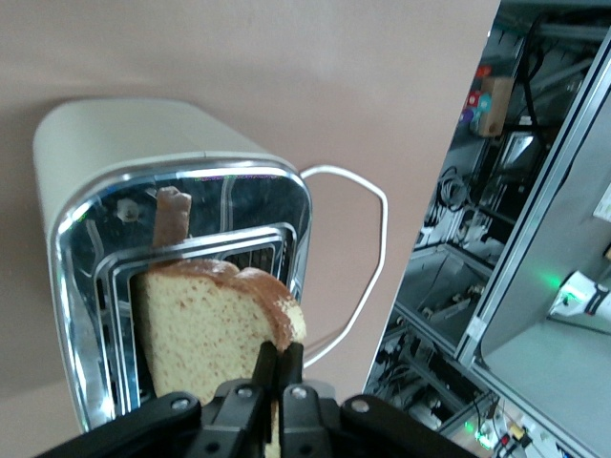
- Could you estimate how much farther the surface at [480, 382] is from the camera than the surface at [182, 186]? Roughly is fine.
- about 1239 mm
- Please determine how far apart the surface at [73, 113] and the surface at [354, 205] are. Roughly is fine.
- about 375 mm
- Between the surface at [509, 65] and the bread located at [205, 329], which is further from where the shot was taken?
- the surface at [509, 65]
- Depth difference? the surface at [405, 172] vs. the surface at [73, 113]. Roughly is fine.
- about 321 mm
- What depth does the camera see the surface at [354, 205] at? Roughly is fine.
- about 546 mm
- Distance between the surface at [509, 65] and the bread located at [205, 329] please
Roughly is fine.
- about 2006 mm
